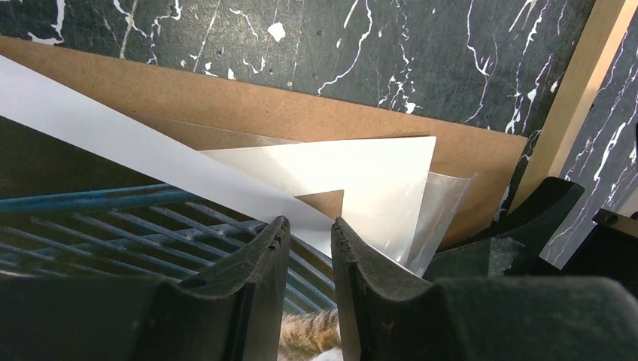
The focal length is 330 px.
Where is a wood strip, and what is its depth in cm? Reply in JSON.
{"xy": [575, 109], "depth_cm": 20.2}
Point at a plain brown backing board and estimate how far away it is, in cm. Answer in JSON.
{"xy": [198, 99], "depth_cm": 11.4}
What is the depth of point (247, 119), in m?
0.125
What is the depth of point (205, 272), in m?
0.084
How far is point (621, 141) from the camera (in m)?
0.277
